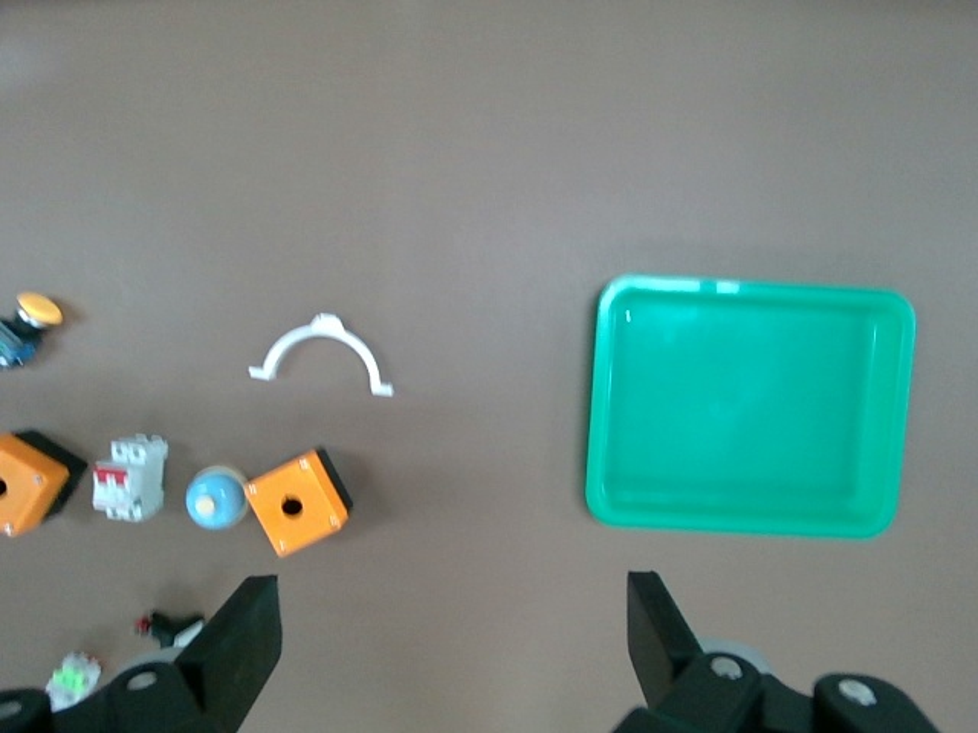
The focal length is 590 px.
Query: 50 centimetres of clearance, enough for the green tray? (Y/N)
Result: Y.
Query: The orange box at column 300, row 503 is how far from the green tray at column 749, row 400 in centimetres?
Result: 48.8
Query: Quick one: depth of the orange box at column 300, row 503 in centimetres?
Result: 59.7
